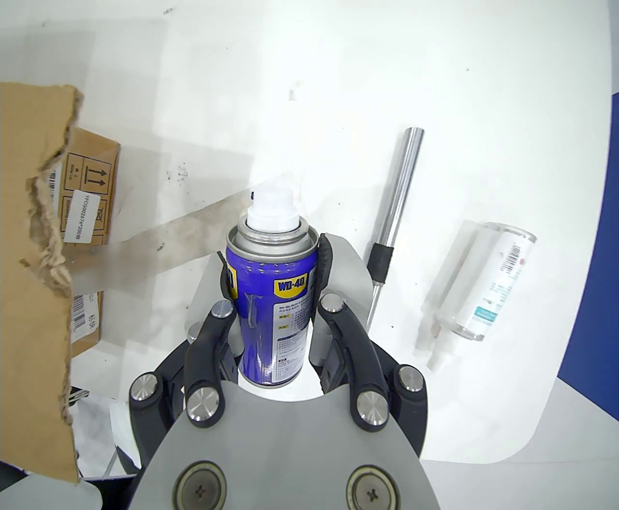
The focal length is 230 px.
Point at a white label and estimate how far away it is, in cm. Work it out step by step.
Location: (84, 204)
Endpoints: (76, 242), (87, 192)
Apparent size = √((87 - 76)² + (242 - 192)²) = 51 px
True size ≈ 4.9 cm
Distance from the camera = focal length × true size / apparent size = 230 × 4.9 / 51 = 22.1 cm
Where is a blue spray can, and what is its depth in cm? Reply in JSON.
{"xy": [272, 255], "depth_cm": 8.4}
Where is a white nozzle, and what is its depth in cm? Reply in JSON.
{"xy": [272, 213], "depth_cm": 8.4}
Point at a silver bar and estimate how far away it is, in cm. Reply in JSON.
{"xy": [413, 135], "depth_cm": 19.3}
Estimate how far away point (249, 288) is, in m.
0.090
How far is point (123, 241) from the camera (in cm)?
25.2
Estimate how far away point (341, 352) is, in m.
0.074
